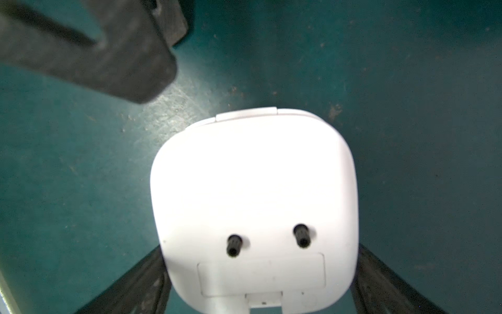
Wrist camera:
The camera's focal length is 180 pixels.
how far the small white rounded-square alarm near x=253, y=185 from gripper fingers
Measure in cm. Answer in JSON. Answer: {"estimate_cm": 5}
